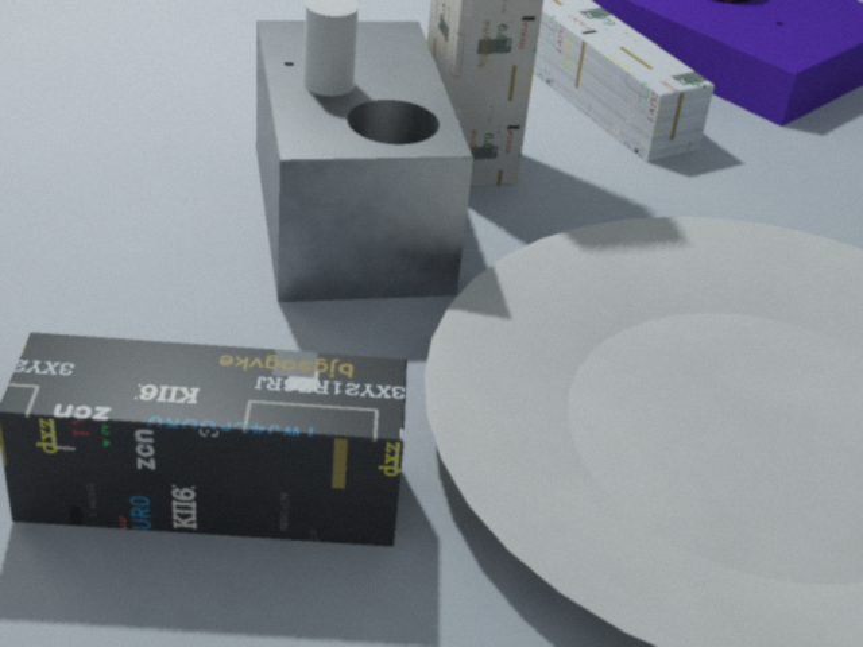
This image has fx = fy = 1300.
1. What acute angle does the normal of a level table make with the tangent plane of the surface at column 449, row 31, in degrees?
Roughly 0 deg
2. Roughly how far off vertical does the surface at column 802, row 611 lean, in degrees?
Roughly 74 deg
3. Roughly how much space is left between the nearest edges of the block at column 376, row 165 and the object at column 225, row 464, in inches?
Roughly 3.6 inches
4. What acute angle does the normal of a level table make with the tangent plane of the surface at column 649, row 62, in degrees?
Roughly 90 deg
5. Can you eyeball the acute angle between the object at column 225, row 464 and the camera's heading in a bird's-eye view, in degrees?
Roughly 87 deg
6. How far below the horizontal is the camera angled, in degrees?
Roughly 37 deg
